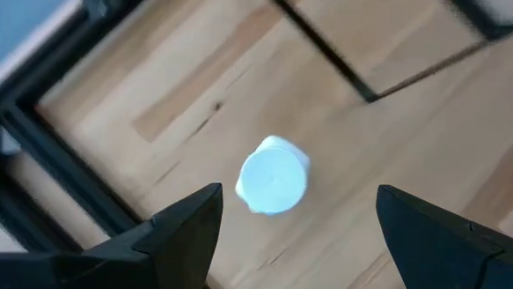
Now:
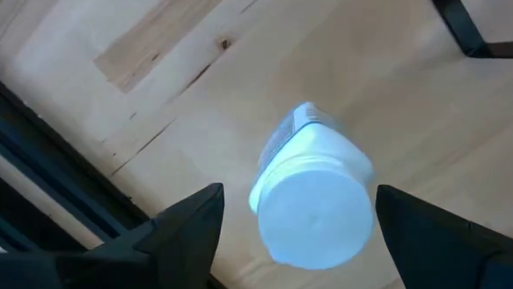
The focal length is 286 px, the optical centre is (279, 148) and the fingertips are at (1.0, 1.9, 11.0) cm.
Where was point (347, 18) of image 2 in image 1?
[292, 88]
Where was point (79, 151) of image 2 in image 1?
[114, 186]
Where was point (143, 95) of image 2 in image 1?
[162, 143]
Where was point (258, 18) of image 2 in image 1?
[238, 91]
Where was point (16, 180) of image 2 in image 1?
[67, 208]
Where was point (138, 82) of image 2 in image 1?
[159, 134]
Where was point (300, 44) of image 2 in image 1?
[265, 104]
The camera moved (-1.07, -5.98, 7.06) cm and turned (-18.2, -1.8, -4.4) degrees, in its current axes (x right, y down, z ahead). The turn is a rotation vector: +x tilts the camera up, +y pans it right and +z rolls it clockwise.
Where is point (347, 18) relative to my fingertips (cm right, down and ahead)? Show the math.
In image 1: (292, 88)
Lens distortion: small
With the camera's turn undone = (292, 88) rotated by (18.2, 1.8, 4.4) degrees = (312, -16)
Disparity in x = 312 - 347 = -35 px
Pixels from centre = 312 - 279 = 33 px
Depth = (focal length × move right - pixels from centre × move ahead) / disparity = (286 × (-1.07) - 33 × 7.06) / (-35) = (-306.02 - 232.98) / (-35) = -539 / (-35) = 15.4 cm
Right of the camera = (x - centre x) × depth / focal length = (347 - 279) × 15.4 / 286 = 3.7 cm
Down from the camera = (y - centre y) × depth / focal length = (18 - 148) × 15.4 / 286 = -7.0 cm
Offset = (right, down, depth) - fingertips = (3.7, -7.0, 15.4) - (1.0, 1.9, 11.0) = (2.7, -8.9, 4.4) cm
If I closed now, would that point be between the fingertips? no
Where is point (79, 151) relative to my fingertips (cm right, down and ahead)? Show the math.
In image 1: (114, 186)
Lens distortion: small
With the camera's turn undone = (114, 186) rotated by (18.2, 1.8, 4.4) degrees = (124, 82)
Disparity in y = 82 - 151 = -69 px
Pixels from centre = 82 - 148 = -66 px
Depth = (focal length × move down - pixels from centre × move ahead) / disparity = (286 × (-5.98) - (-66) × 7.06) / (-69) = (-1710.28 - (-465.96)) / (-69) = -1244.32 / (-69) = 18.0 cm
Right of the camera ≈ -12.8 cm
Down from the camera ≈ 0.2 cm
Offset = (right, down, depth) - fingertips = (-12.8, 0.2, 18.0) - (1.0, 1.9, 11.0) = (-13.8, -1.7, 7.0) cm
If I closed now, would that point be between the fingertips? no
